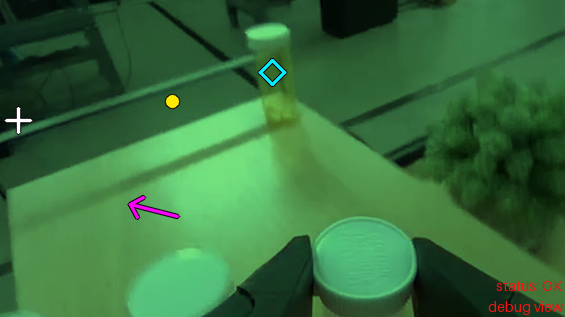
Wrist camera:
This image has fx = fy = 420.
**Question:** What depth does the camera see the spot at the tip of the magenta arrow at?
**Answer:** Maybe 0.24 m.

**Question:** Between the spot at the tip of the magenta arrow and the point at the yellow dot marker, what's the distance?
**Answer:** It comes to 2.47 m.

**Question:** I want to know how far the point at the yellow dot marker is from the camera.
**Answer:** Maybe 2.62 m.

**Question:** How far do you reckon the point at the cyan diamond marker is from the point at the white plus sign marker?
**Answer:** The distance is about 2.63 m.

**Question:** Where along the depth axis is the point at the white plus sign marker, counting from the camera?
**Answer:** It's 2.48 m away.

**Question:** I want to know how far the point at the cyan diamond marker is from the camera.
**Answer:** The depth is 0.27 m.

